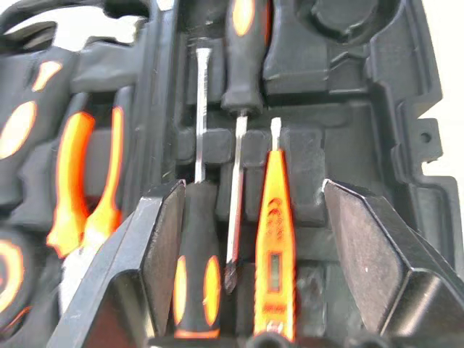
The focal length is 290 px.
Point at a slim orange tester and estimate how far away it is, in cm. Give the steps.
Location: (272, 246)
Edge pixels: (257, 230), (293, 230)
Apparent size = 293 − 257 = 36 px
Real size ≈ 1.8 cm
Depth = focal length × real size ÷ apparent size = 290 × 1.8 ÷ 36 = 14.5 cm
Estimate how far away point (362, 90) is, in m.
0.156
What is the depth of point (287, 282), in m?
0.135
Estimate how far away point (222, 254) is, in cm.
15.4
